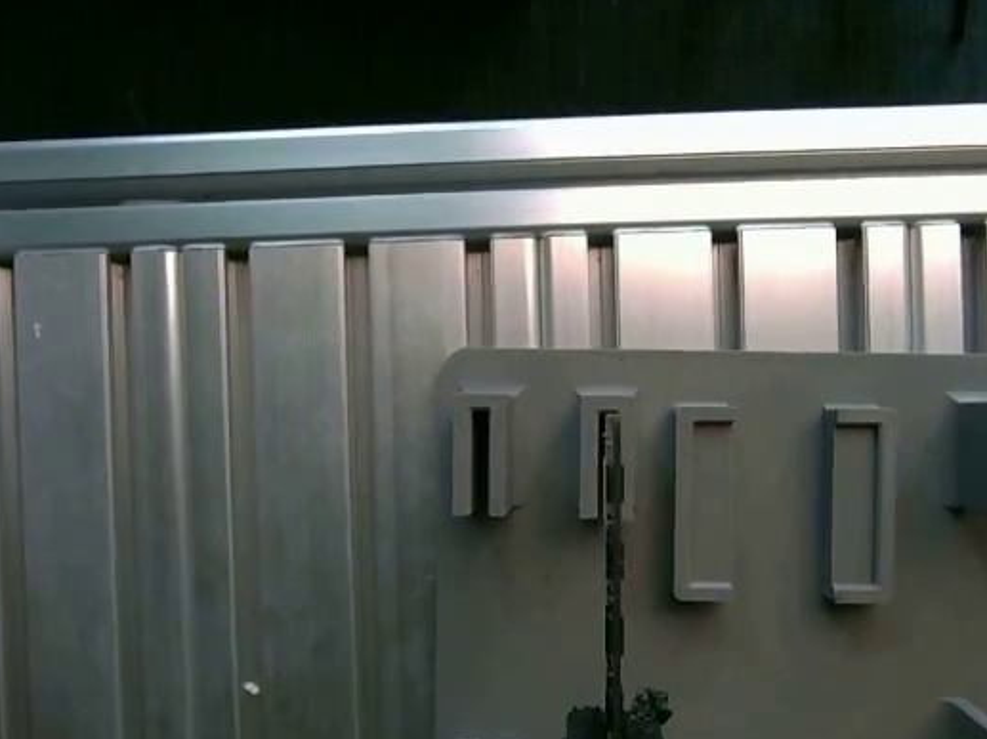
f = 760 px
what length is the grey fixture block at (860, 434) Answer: ~5.9 cm
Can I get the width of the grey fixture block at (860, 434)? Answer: ~2.0 cm
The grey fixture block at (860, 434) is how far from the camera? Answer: ~22.5 cm
